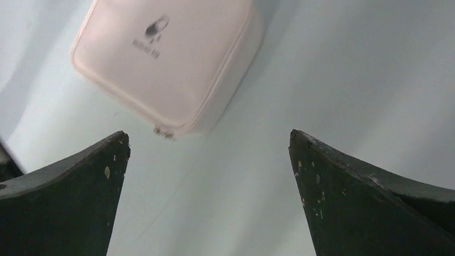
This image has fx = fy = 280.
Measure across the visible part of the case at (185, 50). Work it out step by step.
True size ≈ 26.5 cm
Endpoints: (92, 4), (241, 78)
Size in pixels = √((241 - 92)² + (78 - 4)²) = 166 px
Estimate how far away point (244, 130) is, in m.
0.431
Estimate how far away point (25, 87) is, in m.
0.601
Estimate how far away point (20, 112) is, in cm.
59.9
